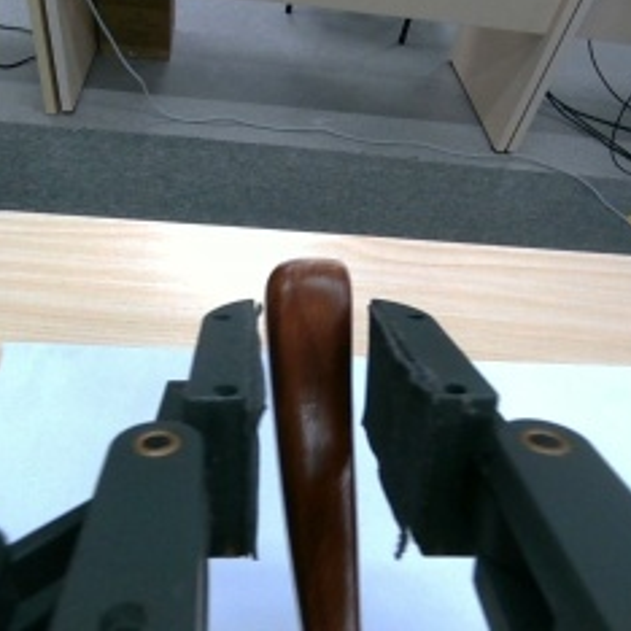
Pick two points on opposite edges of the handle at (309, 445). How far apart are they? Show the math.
Physical size ≈ 1.1 cm
Edge pixels: (279, 446), (352, 444)
Apparent size = √((352 - 279)² + (446 - 444)²) = 73 px
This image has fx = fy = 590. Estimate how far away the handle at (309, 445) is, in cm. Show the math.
Depth = focal length × physical size / apparent size = 590 × 1.1 / 73 = 8.9 cm
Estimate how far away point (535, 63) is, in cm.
144.7
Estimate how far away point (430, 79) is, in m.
1.878
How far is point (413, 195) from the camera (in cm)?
144.4
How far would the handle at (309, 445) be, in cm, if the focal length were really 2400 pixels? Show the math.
Depth = focal length × physical size / apparent size = 2400 × 1.1 / 73 = 36.2 cm
